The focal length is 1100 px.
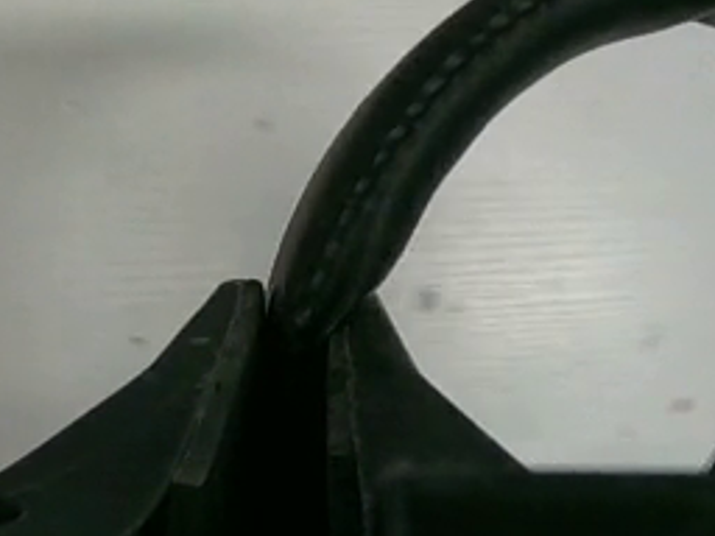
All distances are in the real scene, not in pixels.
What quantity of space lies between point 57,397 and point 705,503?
32.5 cm

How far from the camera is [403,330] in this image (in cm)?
37.5

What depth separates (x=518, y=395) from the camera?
0.39 m

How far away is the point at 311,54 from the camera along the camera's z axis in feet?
1.19

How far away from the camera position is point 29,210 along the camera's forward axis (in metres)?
0.34

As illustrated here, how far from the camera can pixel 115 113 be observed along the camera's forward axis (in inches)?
13.59

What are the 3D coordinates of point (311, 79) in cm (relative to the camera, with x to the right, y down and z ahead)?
(-1.6, -6.4, 36.4)

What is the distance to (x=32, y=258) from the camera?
338 mm

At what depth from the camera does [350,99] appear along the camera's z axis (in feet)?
1.21

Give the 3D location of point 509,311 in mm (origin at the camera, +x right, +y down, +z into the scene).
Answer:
(53, 15, 386)

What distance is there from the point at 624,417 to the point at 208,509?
13.12 inches

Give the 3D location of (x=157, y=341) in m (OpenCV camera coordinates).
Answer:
(-0.064, 0.023, 0.350)

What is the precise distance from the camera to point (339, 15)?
367 millimetres

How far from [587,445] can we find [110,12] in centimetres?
22.3

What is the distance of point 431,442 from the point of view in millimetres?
91
